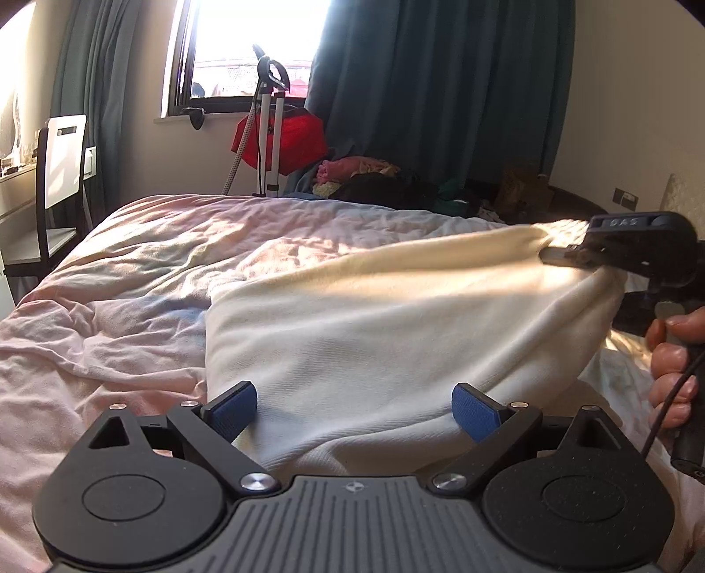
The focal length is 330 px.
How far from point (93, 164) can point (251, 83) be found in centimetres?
98.1

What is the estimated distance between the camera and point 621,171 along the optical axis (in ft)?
4.06

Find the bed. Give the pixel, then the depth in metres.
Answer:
(132, 282), 0.346 metres

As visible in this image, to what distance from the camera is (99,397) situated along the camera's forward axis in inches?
7.52

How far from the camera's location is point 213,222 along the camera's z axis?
530 millimetres

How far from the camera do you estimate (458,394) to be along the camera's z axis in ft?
0.43

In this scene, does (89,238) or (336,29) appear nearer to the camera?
(89,238)

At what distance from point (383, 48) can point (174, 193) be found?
135.8 cm

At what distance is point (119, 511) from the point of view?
41 mm

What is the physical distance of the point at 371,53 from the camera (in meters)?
1.29

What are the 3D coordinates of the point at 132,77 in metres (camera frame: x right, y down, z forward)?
(-1.228, -1.267, 1.152)

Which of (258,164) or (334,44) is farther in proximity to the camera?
(334,44)

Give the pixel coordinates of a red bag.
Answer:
(291, 139)

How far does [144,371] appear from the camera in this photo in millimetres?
238

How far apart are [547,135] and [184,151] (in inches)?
87.25

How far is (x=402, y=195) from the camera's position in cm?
119.8

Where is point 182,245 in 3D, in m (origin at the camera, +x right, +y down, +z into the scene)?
(-0.259, -0.093, 0.440)

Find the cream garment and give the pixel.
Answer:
(397, 335)

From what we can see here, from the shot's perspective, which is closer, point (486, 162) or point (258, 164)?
point (258, 164)

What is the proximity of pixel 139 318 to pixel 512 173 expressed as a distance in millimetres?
1893
